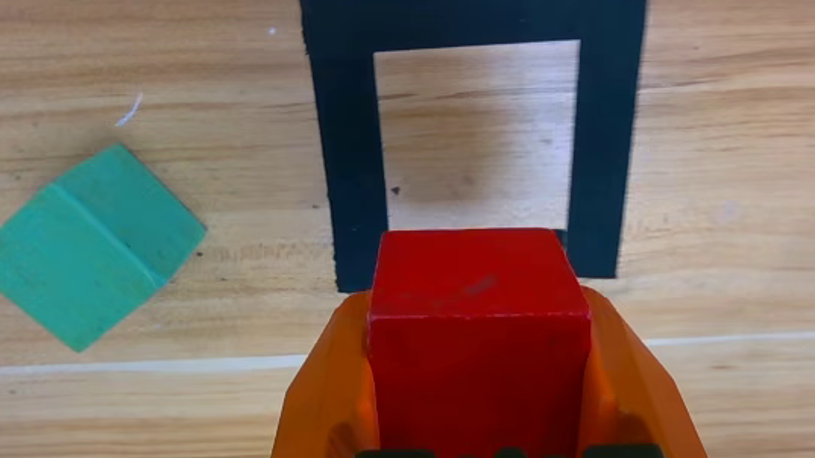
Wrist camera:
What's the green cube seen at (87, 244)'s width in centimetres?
5.6 cm.
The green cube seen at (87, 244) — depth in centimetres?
16.5 cm.
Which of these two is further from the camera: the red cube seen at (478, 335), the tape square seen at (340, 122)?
The tape square.
